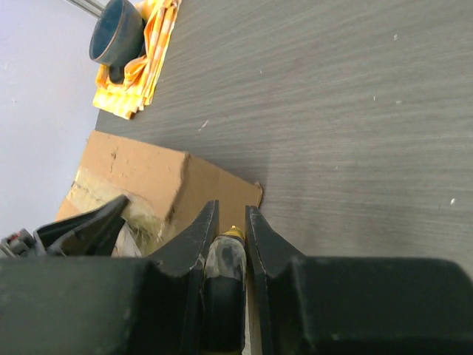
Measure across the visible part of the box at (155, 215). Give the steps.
Real size ≈ 9.7 cm
Opposite edges: (141, 251), (181, 152)
Apparent size = √((181 − 141)² + (251 − 152)²) = 107 px
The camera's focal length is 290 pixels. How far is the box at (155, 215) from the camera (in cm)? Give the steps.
Depth = focal length × real size / apparent size = 290 × 9.7 / 107 = 26.3 cm
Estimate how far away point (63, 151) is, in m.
0.73
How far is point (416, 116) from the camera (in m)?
0.23
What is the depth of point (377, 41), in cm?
26.8
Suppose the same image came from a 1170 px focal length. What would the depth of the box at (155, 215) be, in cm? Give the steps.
Depth = focal length × real size / apparent size = 1170 × 9.7 / 107 = 106.1 cm
